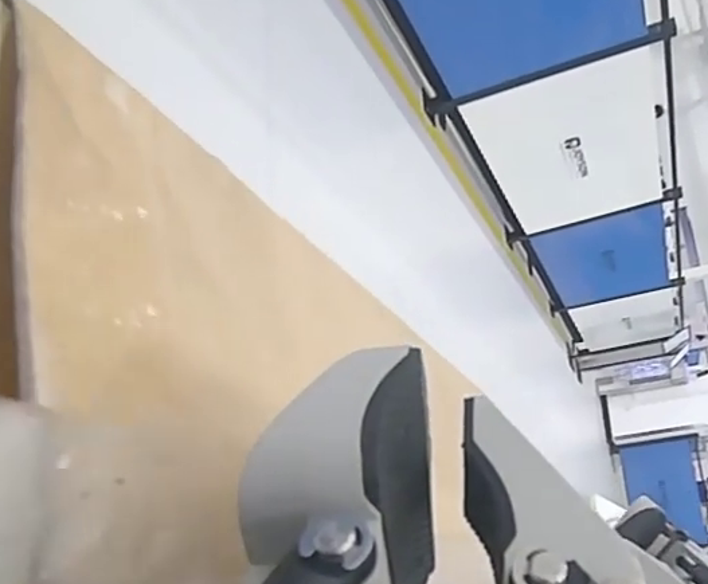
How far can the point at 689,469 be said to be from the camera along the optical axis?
571.0 cm

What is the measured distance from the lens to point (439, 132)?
3.199 metres

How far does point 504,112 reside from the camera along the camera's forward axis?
317.5cm

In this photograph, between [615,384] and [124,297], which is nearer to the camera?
[124,297]

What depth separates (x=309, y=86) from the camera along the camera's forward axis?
6.855 feet

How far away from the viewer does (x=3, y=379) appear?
0.365 ft

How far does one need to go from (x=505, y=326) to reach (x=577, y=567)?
3.711 metres

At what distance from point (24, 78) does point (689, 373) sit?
595.6cm

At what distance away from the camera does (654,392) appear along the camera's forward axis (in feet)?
17.766

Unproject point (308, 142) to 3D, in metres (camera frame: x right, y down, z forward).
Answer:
(-0.127, -0.430, 2.004)

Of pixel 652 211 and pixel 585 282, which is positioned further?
pixel 585 282

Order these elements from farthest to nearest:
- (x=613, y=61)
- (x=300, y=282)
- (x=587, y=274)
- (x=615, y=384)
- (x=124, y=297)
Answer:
(x=615, y=384), (x=587, y=274), (x=613, y=61), (x=300, y=282), (x=124, y=297)

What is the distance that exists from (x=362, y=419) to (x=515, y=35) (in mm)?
2970

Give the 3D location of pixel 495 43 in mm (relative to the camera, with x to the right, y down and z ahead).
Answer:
(594, -1040, 2825)

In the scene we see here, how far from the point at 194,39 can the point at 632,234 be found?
3.256 m

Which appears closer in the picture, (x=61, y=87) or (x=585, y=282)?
(x=61, y=87)

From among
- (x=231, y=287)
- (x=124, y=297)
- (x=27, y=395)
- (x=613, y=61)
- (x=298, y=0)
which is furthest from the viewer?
(x=613, y=61)

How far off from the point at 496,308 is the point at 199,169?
3.480m

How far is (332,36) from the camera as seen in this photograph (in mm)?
2317

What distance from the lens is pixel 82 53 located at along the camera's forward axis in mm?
153

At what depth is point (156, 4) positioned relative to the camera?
4.955 ft

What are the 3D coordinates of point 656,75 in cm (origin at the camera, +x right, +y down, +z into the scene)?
(138.1, -100.3, 295.9)

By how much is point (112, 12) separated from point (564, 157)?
2.626 metres
